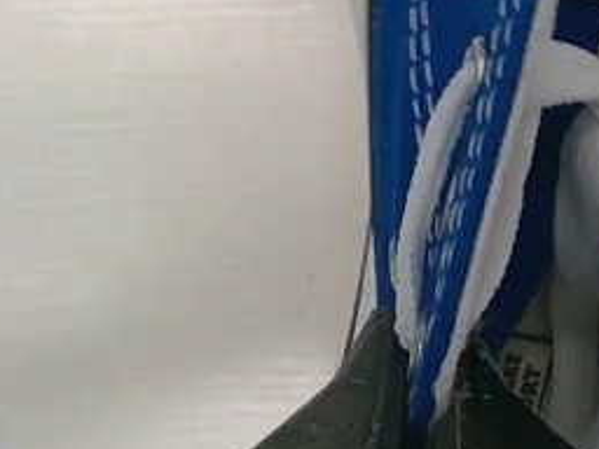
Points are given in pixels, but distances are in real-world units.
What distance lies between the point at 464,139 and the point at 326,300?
189mm

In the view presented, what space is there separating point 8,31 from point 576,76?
0.216 m

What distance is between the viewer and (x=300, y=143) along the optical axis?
0.982 feet

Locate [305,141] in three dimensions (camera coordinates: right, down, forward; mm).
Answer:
(3, -27, 299)

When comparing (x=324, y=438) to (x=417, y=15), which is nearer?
(x=324, y=438)

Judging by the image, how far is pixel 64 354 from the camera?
311 millimetres

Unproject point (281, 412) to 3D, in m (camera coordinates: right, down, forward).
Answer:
(-0.005, 0.063, 0.312)

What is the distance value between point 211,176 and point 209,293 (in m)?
0.038

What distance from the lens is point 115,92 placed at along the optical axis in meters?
0.299

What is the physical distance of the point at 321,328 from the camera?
30.7 cm

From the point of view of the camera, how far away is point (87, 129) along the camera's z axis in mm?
301

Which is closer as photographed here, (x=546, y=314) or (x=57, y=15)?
(x=546, y=314)

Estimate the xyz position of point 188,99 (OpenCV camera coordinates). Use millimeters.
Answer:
(-34, -40, 299)

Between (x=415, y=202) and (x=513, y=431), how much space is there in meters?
0.040

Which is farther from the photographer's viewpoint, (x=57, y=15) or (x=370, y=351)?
(x=57, y=15)

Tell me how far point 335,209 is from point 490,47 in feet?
0.605

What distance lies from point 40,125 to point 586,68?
0.691 ft

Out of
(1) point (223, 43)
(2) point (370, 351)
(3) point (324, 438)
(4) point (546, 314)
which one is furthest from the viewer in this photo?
(1) point (223, 43)

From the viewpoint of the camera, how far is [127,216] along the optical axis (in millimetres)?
304

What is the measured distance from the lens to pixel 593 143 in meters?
0.138

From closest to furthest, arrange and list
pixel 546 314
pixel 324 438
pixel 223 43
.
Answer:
1. pixel 324 438
2. pixel 546 314
3. pixel 223 43

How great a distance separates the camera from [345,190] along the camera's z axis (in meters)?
0.301

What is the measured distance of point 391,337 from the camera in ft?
0.408
